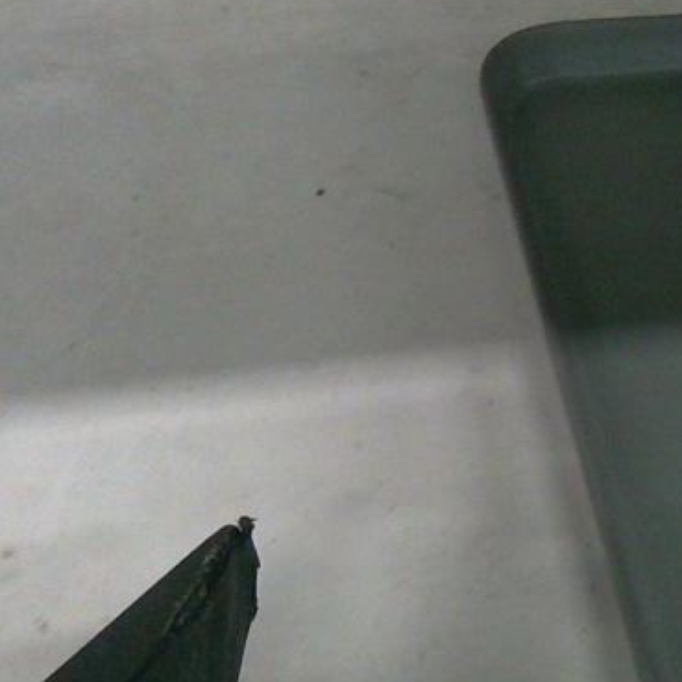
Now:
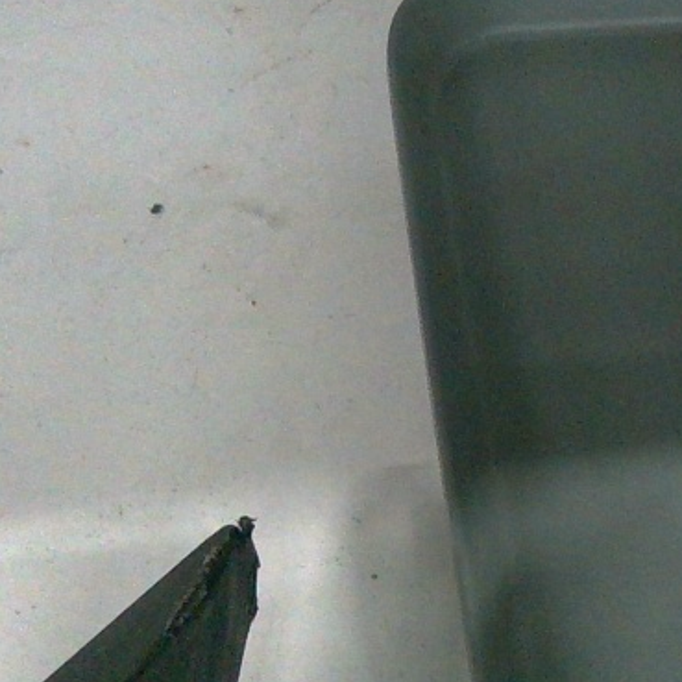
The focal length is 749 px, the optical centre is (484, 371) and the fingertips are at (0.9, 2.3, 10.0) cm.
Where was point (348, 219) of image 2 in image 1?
[455, 196]
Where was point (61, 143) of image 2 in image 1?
[250, 156]
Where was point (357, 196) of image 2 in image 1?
[460, 183]
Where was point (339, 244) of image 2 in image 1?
[450, 211]
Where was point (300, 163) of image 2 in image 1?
[417, 163]
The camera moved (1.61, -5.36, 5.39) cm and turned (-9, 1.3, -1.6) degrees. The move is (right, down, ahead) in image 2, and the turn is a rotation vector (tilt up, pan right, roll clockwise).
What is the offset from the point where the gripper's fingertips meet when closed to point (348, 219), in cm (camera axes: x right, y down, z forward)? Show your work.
Same point in image 1: (455, 196)
Lens distortion: small
With the camera's turn undone = (455, 196) rotated by (9, -1.3, 1.6) degrees = (443, 65)
Parallax in y = 65 − 219 = -154 px
Pixels from centre = 65 − 371 = -306 px
Depth = (focal length × move down − pixels from centre × move ahead) ÷ parallax = (749 × (-5.36) − (-306) × 5.39) ÷ (-154) = (-4014.64 − (-1649.34)) ÷ (-154) = -2365.3 ÷ (-154) = 15.4 cm
Right of the camera = (x − centre x) × depth ÷ focal length = (348 − 484) × 15.4 ÷ 749 = -2.8 cm
Down from the camera = (y − centre y) × depth ÷ focal length = (219 − 371) × 15.4 ÷ 749 = -3.1 cm
From the fingertips = (right, down, depth) − fingertips = (-2.8, -3.1, 15.4) − (0.9, 2.3, 10.0) = (-3.7, -5.4, 5.4) cm
Between the fingers? no
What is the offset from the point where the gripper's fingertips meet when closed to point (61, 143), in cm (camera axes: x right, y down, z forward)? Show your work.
Same point in image 1: (250, 156)
Lens distortion: small
With the camera's turn undone = (250, 156) rotated by (9, -1.3, 1.6) degrees = (224, 12)
Parallax in x = 224 − 61 = 163 px
Pixels from centre = 224 − 484 = -260 px
Depth = (focal length × move right − pixels from centre × move ahead) ÷ parallax = (749 × 1.61 − (-260) × 5.39) ÷ 163 = (1205.89 − (-1401.4)) ÷ 163 = 2607.29 ÷ 163 = 16.0 cm
Right of the camera = (x − centre x) × depth ÷ focal length = (61 − 484) × 16.0 ÷ 749 = -9.0 cm
Down from the camera = (y − centre y) × depth ÷ focal length = (143 − 371) × 16.0 ÷ 749 = -4.9 cm
From the fingertips = (right, down, depth) − fingertips = (-9.0, -4.9, 16.0) − (0.9, 2.3, 10.0) = (-9.9, -7.2, 6.0) cm
Between the fingers? no
